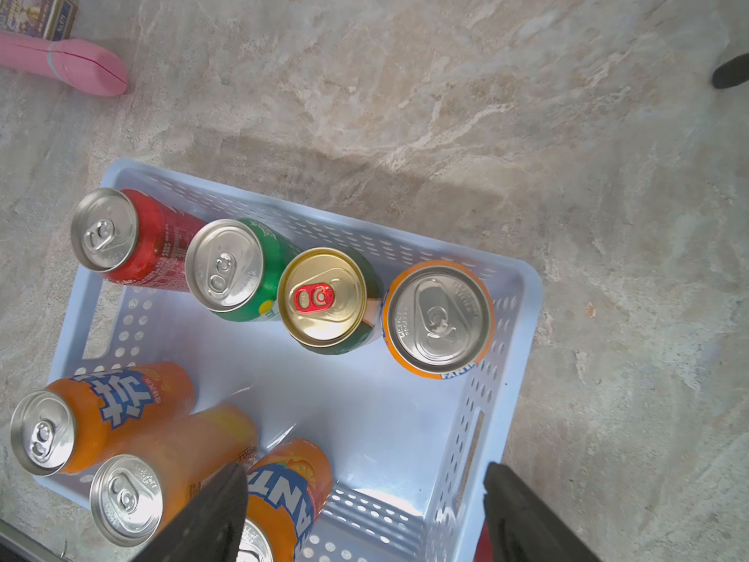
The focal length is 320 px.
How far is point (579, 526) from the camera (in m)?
0.254
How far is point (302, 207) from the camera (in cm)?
22.5
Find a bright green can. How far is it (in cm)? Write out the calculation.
Position in the image: (239, 256)
Edges: (187, 254), (279, 281)
Size in pixels = sqrt((279 - 187)^2 + (281 - 254)^2) = 96 px
Real size: about 6.3 cm
Depth = focal length * real size / size in pixels = 320 * 6.3 / 96 = 21.0 cm
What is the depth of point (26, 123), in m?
0.398
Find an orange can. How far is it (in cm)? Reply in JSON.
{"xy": [74, 424], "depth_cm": 21.4}
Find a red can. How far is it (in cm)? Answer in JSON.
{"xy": [133, 235], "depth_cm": 21.4}
